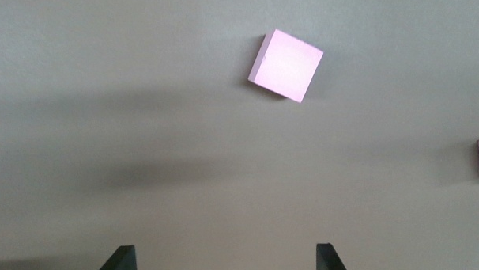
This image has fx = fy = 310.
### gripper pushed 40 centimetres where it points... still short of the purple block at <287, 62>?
no

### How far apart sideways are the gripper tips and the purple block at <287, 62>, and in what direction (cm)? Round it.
6 right

